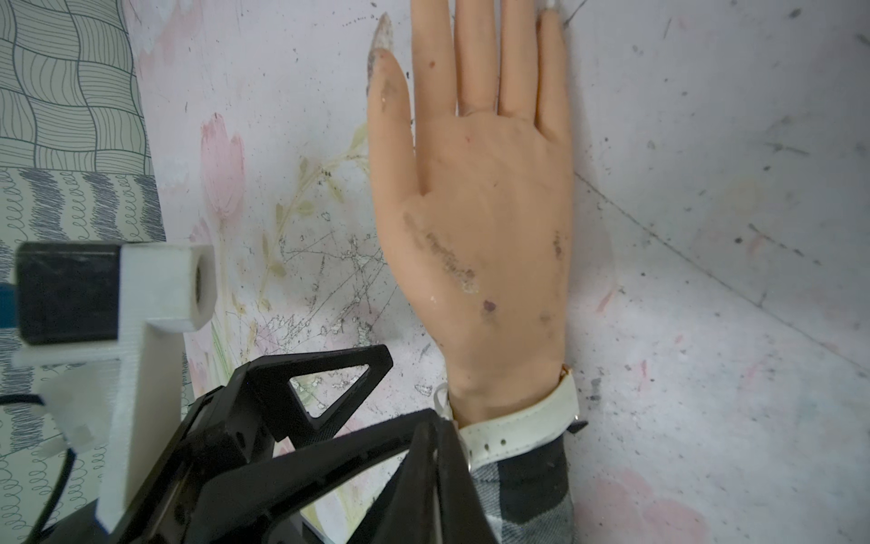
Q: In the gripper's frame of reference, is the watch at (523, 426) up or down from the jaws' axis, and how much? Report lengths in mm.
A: 21 millimetres down
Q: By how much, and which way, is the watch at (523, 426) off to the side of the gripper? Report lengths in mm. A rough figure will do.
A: 36 millimetres right
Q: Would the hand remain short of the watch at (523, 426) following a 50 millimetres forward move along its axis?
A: no
